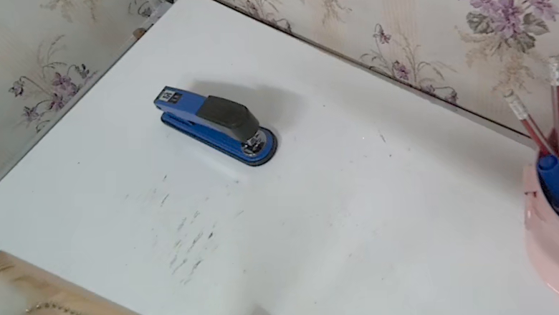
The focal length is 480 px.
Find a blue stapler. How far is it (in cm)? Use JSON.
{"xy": [218, 122], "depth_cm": 48.5}
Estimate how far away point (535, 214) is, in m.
0.327
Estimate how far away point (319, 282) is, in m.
0.425
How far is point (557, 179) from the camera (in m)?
0.309
